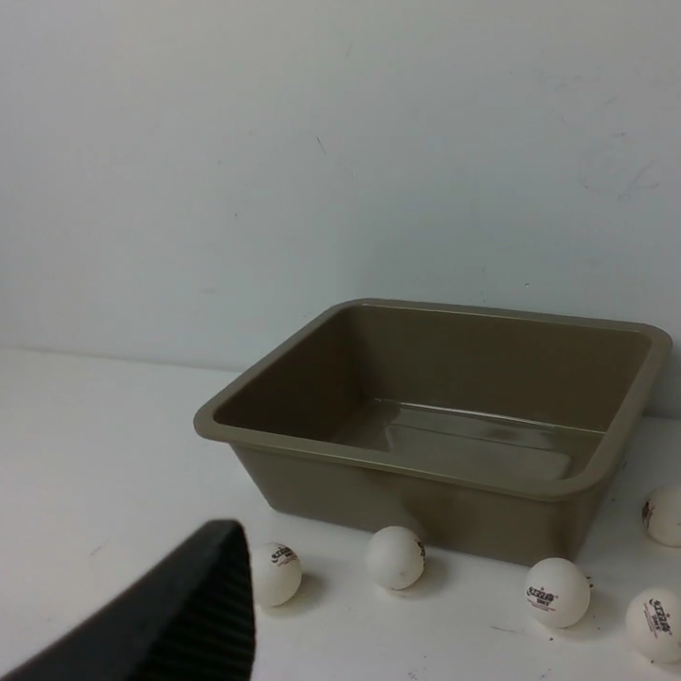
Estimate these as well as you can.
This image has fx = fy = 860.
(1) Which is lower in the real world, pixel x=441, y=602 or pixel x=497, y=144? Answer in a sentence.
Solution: Pixel x=441, y=602 is lower.
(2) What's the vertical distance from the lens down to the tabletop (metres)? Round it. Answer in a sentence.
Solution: It's 0.40 m up.
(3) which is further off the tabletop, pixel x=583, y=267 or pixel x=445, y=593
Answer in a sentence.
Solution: Pixel x=583, y=267 is higher.
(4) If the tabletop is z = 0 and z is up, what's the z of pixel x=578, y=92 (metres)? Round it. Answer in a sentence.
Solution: It's 0.26 m up.
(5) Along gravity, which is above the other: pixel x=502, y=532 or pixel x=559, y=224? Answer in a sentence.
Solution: Pixel x=559, y=224 is higher.
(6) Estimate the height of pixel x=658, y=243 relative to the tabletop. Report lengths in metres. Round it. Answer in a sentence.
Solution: It's 0.15 m up.
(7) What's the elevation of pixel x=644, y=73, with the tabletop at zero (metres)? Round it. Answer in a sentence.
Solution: It's 0.28 m up.
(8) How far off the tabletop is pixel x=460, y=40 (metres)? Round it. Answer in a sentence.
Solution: Its height is 0.31 m.
